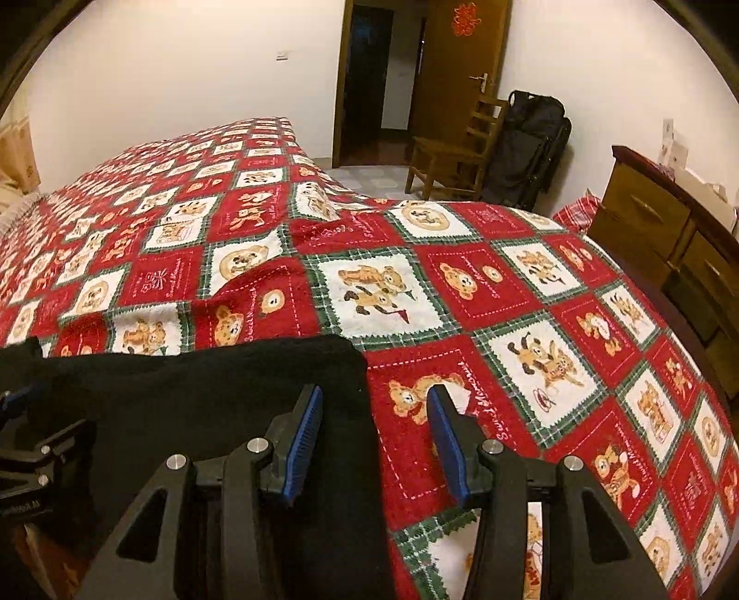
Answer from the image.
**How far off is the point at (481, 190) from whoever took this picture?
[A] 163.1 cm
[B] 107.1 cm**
A

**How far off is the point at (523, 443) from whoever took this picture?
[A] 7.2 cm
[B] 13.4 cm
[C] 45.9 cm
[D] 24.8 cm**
B

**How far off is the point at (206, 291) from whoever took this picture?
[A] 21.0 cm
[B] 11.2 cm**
A

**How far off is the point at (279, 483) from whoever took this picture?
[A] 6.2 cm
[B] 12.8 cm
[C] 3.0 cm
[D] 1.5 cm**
A

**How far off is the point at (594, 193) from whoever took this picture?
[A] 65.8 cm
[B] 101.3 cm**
B

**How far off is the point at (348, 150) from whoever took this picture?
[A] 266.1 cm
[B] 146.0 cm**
A

